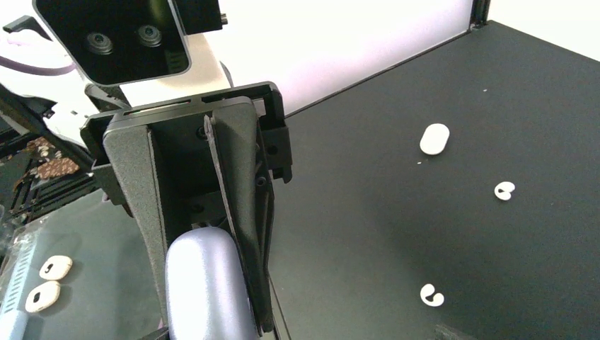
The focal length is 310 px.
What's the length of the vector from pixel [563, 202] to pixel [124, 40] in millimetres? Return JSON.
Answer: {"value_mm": 543}
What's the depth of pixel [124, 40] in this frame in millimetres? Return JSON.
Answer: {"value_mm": 112}
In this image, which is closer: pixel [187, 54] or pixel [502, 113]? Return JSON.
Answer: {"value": "pixel [187, 54]"}
